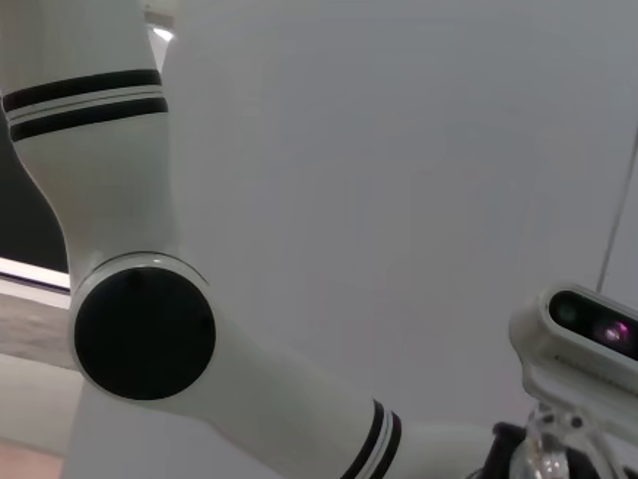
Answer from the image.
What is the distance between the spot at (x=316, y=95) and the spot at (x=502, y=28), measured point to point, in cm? About 15.2 centimetres apart.
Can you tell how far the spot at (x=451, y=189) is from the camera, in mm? 677 millimetres.
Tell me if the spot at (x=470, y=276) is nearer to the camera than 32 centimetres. no
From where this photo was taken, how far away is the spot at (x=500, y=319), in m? Depth: 0.677 metres.
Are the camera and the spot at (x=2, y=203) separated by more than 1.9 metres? yes
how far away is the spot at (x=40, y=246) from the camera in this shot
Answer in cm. Estimated at 424.7 centimetres.
